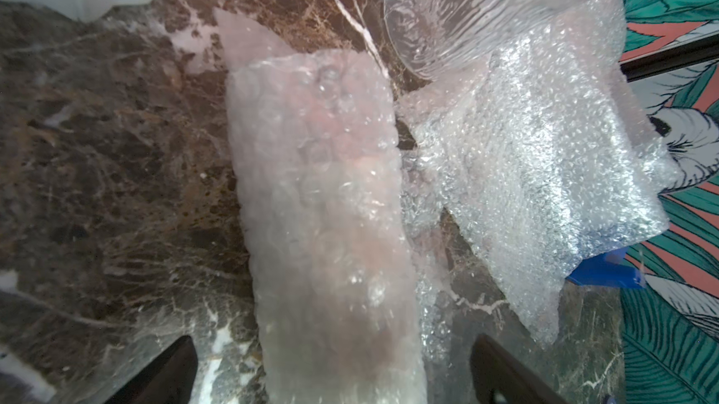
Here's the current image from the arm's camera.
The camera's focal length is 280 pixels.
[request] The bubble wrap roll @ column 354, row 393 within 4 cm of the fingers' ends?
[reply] yes
